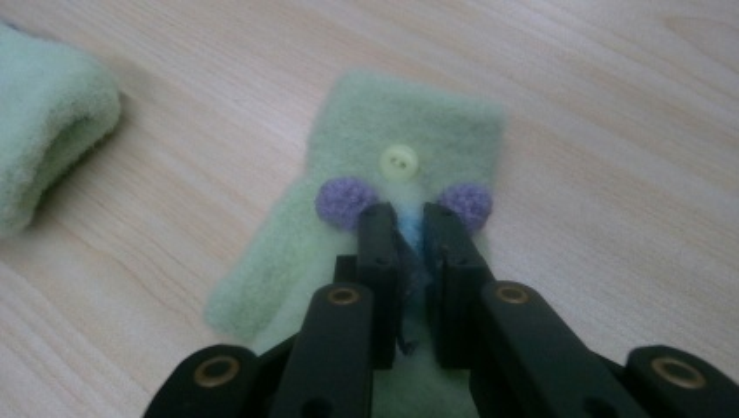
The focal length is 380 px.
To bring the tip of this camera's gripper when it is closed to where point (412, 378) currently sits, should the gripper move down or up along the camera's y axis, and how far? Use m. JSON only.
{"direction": "down", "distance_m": 0.031}

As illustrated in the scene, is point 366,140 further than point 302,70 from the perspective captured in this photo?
No

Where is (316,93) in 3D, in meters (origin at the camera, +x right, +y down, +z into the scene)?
(-0.019, -0.043, 0.141)

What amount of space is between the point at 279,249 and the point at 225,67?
0.083 m

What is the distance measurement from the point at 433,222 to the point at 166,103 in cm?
11.8

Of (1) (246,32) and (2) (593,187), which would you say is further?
(1) (246,32)

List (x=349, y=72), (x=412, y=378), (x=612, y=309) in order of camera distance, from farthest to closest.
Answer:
1. (x=349, y=72)
2. (x=612, y=309)
3. (x=412, y=378)

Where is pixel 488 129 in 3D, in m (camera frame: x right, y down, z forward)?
(0.040, -0.027, 0.127)

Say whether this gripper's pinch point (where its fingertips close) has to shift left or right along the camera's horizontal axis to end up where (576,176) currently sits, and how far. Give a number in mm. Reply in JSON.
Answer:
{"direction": "right", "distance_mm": 58}

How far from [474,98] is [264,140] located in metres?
0.077

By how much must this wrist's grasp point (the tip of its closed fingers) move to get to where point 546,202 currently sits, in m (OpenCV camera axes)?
(0.048, -0.008, 0.008)

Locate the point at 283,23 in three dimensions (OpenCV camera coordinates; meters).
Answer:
(-0.035, -0.075, 0.152)

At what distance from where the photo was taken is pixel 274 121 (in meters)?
0.139

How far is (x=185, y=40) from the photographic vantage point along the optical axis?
0.507 feet

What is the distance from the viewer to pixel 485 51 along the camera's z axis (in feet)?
0.458

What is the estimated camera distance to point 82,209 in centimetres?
13.5

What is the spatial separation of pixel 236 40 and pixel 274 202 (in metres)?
0.073

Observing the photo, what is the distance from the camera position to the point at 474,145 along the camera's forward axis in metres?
0.117

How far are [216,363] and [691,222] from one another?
0.444 ft

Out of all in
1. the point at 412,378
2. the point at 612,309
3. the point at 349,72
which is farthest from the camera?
the point at 349,72

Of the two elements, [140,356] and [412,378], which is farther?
[140,356]

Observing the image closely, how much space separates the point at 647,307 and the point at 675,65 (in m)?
0.086

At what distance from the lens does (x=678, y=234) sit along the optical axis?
11.4 cm

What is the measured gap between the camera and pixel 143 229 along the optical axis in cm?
13.0

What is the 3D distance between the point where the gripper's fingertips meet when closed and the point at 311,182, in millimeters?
35

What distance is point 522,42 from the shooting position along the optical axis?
0.139 metres

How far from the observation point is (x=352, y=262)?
0.277ft
